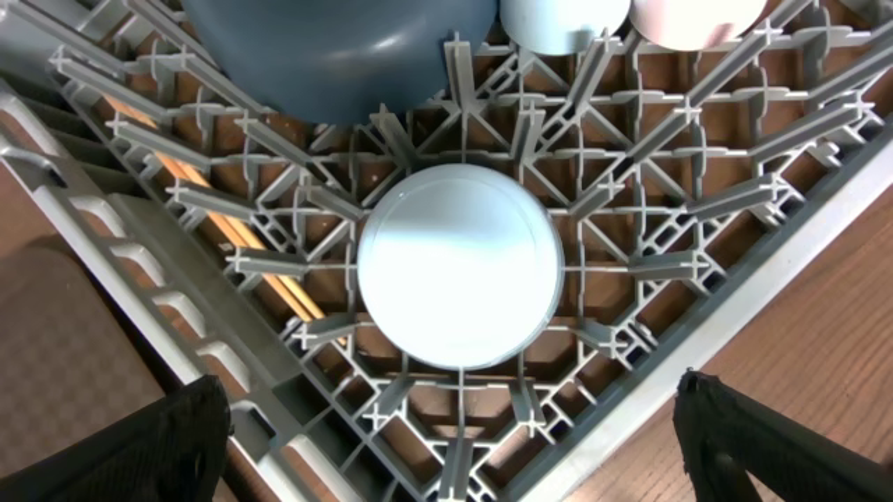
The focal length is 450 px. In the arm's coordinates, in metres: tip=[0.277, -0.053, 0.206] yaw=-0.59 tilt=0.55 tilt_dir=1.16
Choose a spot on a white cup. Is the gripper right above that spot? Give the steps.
White cup: at (553, 27)
Where the gripper would land: (471, 350)
Gap right in the picture ≈ 0.045 m
Gap up in the picture ≈ 0.174 m
Picture right, in the arm's axes = (cos(yaw), sin(yaw)) = (cos(-0.59), sin(-0.59)) = (0.831, -0.556)
Picture up, in the arm's axes = (-sin(yaw), cos(yaw)) = (0.556, 0.831)
Move = gap right × picture right + gap up × picture up = 0.045 × (0.831, -0.556) + 0.174 × (0.556, 0.831) = (0.134, 0.120) m
Goal = tip + move = (0.277, -0.053) + (0.134, 0.120) = (0.411, 0.067) m
Distance to move = √(0.134² + 0.120²) = 0.180 m
Lined up (within 0.02 m)? 0.180 ≥ 0.02, so no
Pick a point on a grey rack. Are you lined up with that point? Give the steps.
Grey rack: at (91, 175)
Where the gripper would land: (471, 350)
Gap right in the picture ≈ -0.247 m
Gap up in the picture ≈ 0.103 m
Picture right, in the arm's axes = (cos(yaw), sin(yaw)) = (cos(-0.59), sin(-0.59)) = (0.831, -0.556)
Picture up, in the arm's axes = (-sin(yaw), cos(yaw)) = (0.556, 0.831)
Move = gap right × picture right + gap up × picture up = -0.247 × (0.831, -0.556) + 0.103 × (0.556, 0.831) = (-0.148, 0.223) m
Goal = tip + move = (0.277, -0.053) + (-0.148, 0.223) = (0.129, 0.170) m
Distance to move = √((-0.148)² + 0.223²) = 0.268 m
Lined up (within 0.02 m)? 0.268 ≥ 0.02, so no
